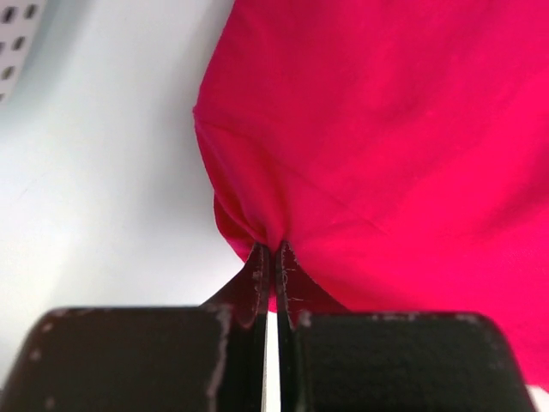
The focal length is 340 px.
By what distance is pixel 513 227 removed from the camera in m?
0.15

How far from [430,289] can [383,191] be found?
6.0 cm

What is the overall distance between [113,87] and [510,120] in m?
0.16

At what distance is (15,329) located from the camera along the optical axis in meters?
0.18

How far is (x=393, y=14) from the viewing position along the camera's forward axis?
4.70 inches

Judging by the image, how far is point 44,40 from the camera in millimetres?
123

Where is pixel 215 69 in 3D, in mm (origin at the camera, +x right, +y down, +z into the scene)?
(-23, -53, 126)

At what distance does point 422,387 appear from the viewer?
0.03 metres

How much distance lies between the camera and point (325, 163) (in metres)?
0.14

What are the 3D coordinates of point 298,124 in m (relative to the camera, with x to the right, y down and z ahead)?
(0.009, -0.034, 0.135)

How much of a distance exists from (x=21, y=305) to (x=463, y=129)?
0.23 metres

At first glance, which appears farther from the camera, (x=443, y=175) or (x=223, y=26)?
(x=443, y=175)

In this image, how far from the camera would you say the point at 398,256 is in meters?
0.16

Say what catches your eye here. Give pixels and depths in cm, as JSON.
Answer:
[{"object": "cloth", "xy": [360, 129], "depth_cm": 13.6}]

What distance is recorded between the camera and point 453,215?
150mm

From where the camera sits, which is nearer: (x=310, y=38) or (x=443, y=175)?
(x=310, y=38)

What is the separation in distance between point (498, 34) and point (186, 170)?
5.17 inches
